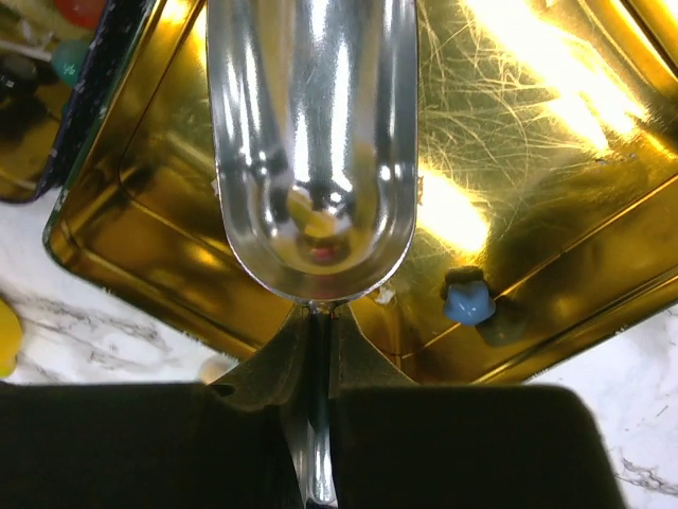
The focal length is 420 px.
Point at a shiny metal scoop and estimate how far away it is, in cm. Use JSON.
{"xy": [314, 76], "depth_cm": 10.7}
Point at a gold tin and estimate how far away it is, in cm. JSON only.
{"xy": [549, 156], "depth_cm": 15.9}
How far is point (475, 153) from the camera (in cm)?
16.0
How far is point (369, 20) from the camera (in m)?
0.102
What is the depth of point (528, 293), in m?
0.183
